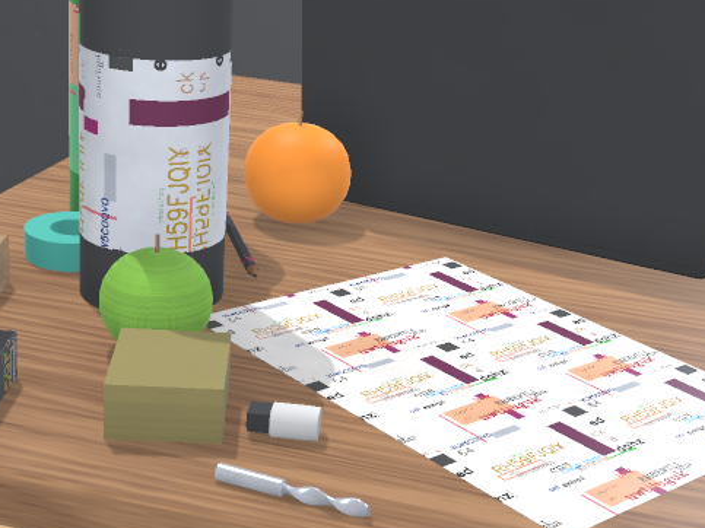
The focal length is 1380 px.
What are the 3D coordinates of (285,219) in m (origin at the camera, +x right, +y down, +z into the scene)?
(-0.048, -0.032, 0.983)

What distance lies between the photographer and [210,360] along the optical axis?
700 millimetres

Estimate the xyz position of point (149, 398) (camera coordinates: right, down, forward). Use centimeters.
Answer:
(-9.8, 6.5, 67.1)

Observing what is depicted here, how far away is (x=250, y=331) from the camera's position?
31.95 inches

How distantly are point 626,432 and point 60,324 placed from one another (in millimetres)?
329

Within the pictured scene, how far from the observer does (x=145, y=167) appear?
0.789 meters

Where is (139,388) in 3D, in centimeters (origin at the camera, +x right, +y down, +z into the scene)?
(-10.3, 6.0, 66.9)

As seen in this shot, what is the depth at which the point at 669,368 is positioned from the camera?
80.2 cm

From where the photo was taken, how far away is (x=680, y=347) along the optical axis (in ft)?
2.731

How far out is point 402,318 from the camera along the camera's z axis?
33.30 inches

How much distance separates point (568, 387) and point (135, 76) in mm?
298

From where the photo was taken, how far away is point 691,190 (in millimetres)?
925

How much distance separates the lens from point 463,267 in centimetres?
93.8

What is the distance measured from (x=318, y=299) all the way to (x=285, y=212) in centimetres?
12.6

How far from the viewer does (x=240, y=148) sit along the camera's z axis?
117.8cm
